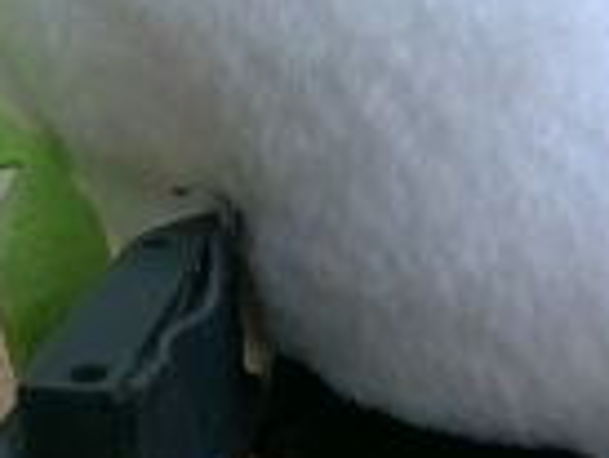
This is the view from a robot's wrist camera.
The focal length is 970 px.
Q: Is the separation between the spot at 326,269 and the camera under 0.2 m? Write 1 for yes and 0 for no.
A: 1
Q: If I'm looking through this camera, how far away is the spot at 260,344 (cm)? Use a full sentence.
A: The spot at 260,344 sits 10.4 cm from the camera.
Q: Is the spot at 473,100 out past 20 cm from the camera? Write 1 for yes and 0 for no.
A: 0
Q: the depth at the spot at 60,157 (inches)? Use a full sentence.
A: In this image, the depth of the spot at 60,157 is roughly 4.6 in.
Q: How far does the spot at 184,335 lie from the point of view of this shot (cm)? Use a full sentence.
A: Along the camera's viewing axis, the spot at 184,335 is 8.0 cm out.
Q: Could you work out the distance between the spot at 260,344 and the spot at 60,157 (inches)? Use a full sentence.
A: The distance from the spot at 260,344 to the spot at 60,157 is 1.3 in.
